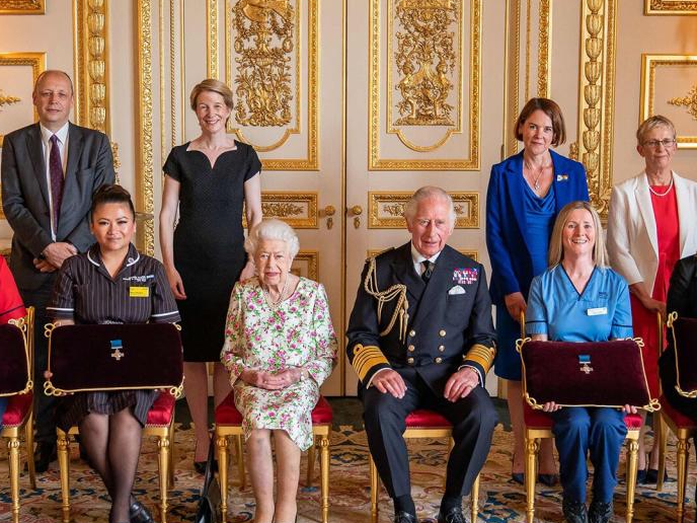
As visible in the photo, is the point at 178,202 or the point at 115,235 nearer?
the point at 115,235

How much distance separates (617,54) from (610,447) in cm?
252

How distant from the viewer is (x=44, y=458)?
3.76 meters

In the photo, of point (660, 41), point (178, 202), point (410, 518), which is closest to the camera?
point (410, 518)

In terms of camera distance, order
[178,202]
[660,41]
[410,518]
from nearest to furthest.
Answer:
[410,518] → [178,202] → [660,41]

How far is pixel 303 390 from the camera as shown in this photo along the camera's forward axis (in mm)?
3140

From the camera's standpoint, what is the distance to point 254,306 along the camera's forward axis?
320cm

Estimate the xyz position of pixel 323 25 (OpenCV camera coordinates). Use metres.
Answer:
(-0.13, -1.26, 4.83)

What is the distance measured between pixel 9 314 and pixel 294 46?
2246 mm

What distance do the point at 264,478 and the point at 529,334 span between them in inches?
42.7

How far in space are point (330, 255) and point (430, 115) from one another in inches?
36.8

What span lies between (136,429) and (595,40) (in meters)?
3.19

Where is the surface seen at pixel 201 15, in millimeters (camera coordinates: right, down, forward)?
(-786, -1311, 4810)

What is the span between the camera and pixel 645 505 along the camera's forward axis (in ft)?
11.2

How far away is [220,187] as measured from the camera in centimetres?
368

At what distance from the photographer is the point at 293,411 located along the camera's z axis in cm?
306

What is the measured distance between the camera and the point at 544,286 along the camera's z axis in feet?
10.8

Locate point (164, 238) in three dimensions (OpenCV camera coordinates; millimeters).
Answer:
(-760, -94, 3730)

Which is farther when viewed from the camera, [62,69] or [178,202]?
[62,69]

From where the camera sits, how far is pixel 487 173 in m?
4.91

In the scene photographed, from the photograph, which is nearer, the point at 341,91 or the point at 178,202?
the point at 178,202

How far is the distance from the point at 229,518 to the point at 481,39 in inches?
114

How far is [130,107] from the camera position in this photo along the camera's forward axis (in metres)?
4.82
